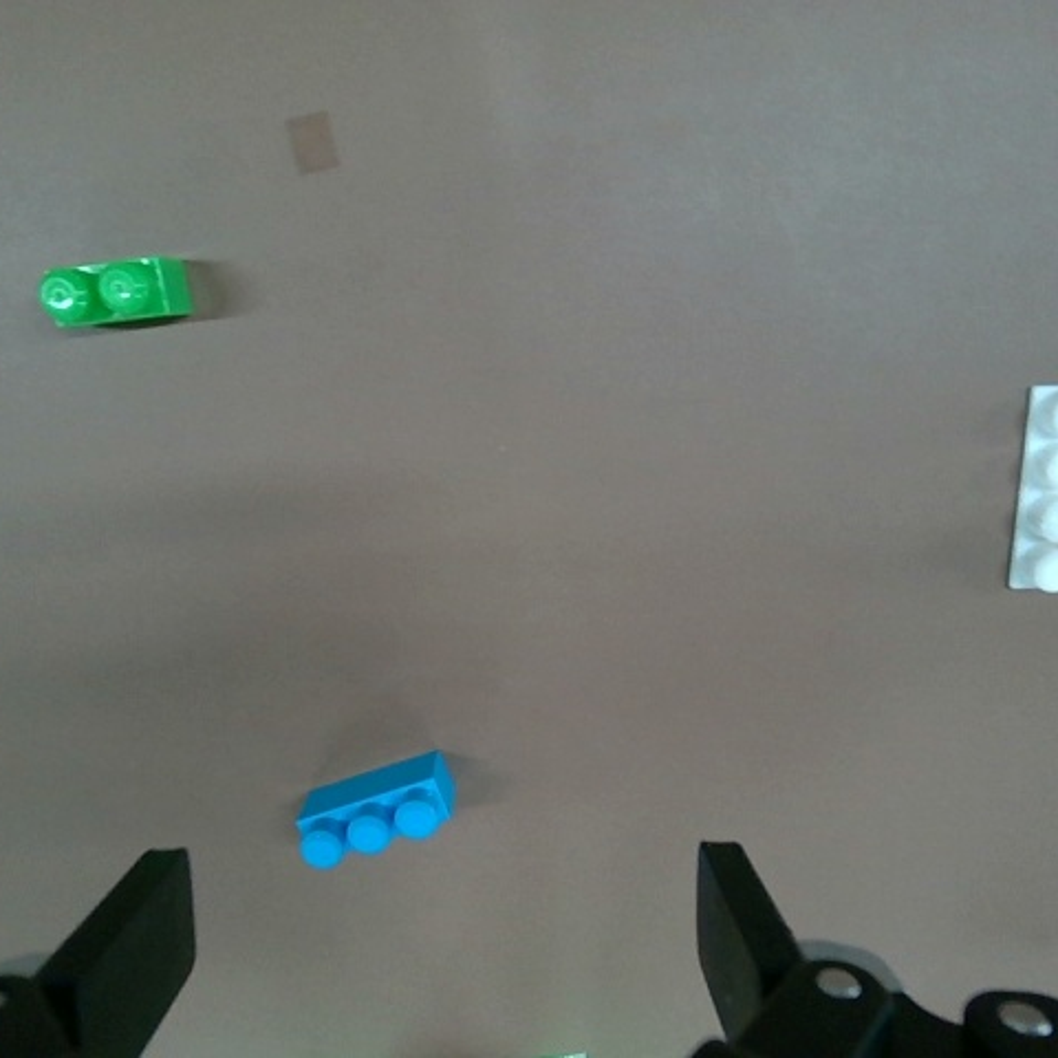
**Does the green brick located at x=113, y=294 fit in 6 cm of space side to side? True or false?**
true

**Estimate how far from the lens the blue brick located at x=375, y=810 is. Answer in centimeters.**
53

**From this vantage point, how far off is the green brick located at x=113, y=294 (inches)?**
17

